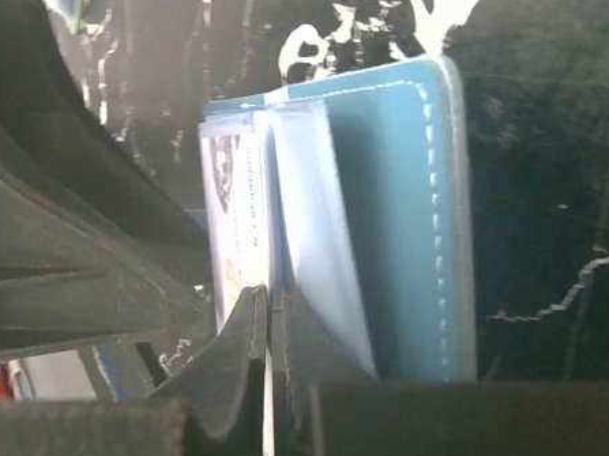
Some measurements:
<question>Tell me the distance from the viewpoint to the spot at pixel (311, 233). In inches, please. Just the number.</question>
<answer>5.2</answer>
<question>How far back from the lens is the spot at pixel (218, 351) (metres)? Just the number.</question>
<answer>0.099</answer>
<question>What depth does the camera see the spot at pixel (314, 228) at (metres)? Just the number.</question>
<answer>0.130</answer>
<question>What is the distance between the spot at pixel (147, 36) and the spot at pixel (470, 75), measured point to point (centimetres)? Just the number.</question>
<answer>17.8</answer>
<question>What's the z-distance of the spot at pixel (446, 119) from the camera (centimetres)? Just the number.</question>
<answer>11.4</answer>
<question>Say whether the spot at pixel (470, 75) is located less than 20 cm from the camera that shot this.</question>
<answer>Yes</answer>
